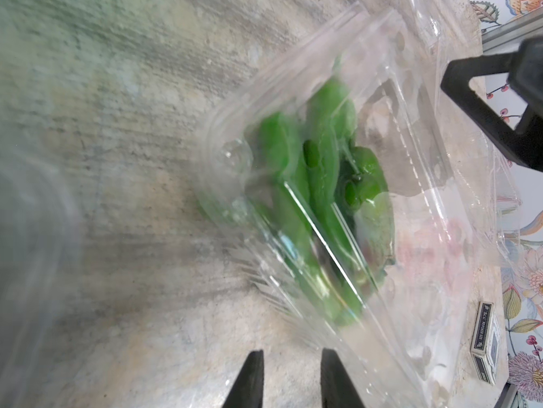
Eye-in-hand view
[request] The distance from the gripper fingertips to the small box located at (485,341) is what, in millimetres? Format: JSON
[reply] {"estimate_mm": 423}
